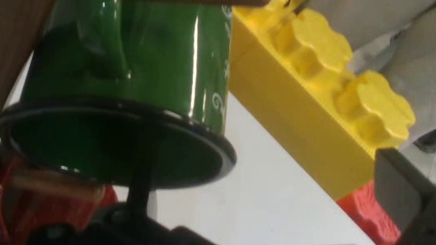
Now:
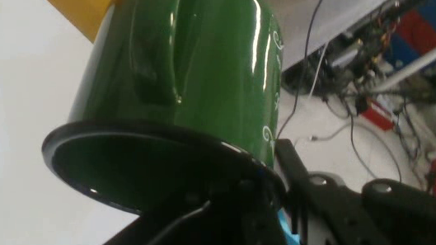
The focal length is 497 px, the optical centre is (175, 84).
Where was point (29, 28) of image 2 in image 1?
hidden
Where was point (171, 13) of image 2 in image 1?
moved
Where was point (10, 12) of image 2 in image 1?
hidden
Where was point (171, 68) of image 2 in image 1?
moved
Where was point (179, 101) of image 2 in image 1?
moved
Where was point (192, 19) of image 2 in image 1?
moved
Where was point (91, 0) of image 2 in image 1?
hidden
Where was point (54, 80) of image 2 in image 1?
hidden
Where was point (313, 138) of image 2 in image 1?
out of view
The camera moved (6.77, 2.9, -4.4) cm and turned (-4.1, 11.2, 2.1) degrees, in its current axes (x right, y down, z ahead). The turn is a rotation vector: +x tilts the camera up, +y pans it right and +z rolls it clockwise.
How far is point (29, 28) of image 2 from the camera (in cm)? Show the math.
Same point in image 1: hidden, so can't triangulate
Depth by eye ≈ 58.0 cm
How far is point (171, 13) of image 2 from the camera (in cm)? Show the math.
Same point in image 1: it moved, so can't triangulate
Depth by eye ≈ 14.0 cm
